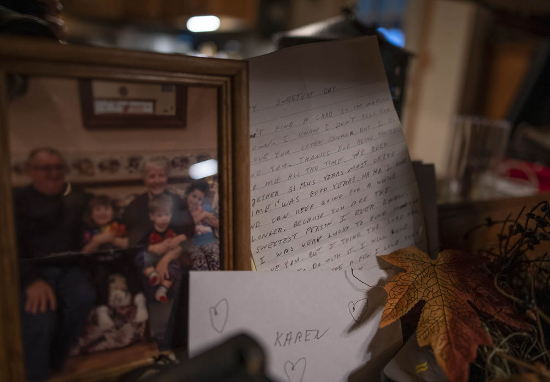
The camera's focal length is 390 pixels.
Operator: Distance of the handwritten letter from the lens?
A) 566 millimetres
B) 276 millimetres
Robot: B) 276 millimetres
